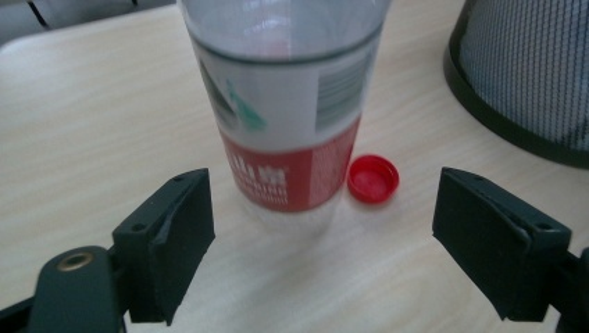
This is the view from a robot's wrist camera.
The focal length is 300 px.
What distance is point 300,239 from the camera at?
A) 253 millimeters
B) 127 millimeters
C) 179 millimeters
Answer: C
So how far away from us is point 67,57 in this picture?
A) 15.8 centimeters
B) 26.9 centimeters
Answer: B
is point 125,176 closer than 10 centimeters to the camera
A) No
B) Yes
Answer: A
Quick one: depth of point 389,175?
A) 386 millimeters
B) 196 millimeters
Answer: B
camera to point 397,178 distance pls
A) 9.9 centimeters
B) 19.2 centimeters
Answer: B
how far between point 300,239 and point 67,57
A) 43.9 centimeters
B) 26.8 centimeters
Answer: B
